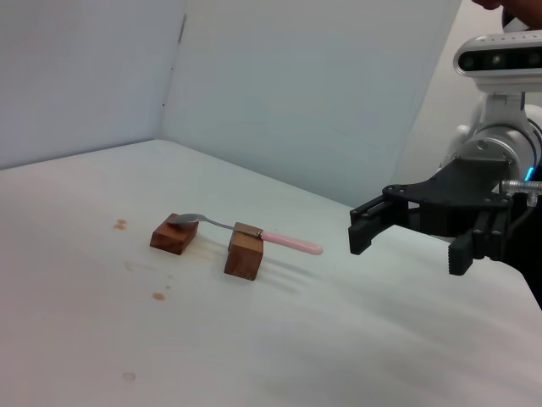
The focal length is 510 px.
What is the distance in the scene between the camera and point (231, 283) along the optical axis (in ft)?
1.469

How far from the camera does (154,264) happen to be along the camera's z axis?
0.439 meters

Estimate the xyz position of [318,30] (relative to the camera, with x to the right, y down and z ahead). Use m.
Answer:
(0.076, -0.255, 0.751)

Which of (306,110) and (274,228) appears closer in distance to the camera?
(274,228)

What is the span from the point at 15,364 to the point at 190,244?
0.227 metres

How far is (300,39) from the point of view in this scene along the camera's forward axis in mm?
761

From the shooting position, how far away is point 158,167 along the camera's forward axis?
0.706 m

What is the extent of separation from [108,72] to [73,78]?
68mm

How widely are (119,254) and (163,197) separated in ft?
0.560

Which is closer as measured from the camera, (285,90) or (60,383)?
(60,383)

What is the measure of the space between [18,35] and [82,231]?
0.198 meters

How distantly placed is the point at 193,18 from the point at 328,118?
0.255 m

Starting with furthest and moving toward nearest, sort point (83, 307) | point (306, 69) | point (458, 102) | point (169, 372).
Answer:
point (458, 102) > point (306, 69) > point (83, 307) > point (169, 372)

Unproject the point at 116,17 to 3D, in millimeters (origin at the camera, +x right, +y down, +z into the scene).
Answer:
(-178, -226, 624)

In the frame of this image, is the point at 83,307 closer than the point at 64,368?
No

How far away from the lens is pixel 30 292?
1.161 feet

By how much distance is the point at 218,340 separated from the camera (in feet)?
1.189

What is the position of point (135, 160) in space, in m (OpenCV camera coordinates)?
(-0.176, -0.062, 0.705)

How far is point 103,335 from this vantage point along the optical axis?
1.090 ft

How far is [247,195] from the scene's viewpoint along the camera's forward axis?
0.701 metres

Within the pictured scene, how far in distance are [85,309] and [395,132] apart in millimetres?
550

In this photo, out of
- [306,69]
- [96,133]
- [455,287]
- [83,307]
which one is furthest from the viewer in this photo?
[306,69]

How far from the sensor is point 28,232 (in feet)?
1.410
